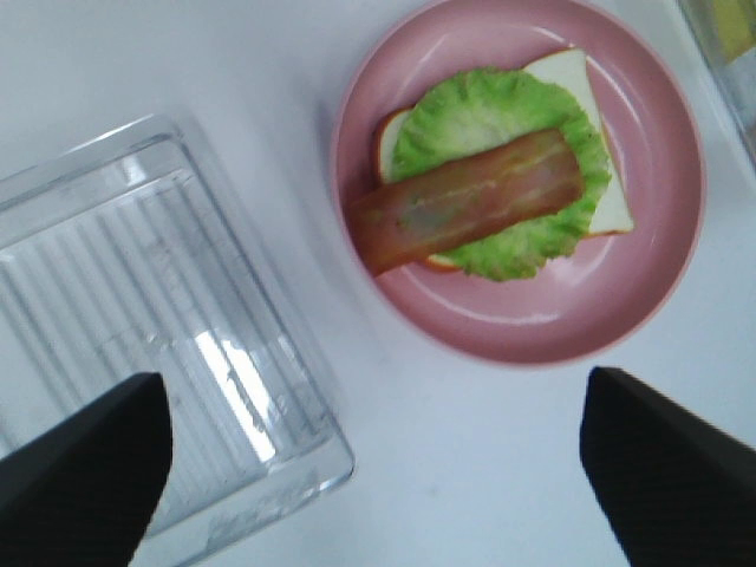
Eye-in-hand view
up/down in my cam frame to face the bread slice at (562,67)
Answer in a sentence.
Answer: Judging by the wrist camera, the tool tip reaches alignment with the bread slice at (562,67) by moving up.
By how much should the gripper move forward to bring its tips level with the bread slice at (562,67), in centimeters? No need to be exact. Answer in a sentence.
Answer: Measured along the approach axis, the fingertips are short of the bread slice at (562,67) by 23cm.
Should the TCP slide left or right to align with the bread slice at (562,67)? Answer in a sentence.
Answer: Aligning the TCP with the bread slice at (562,67) requires a shift to the right.
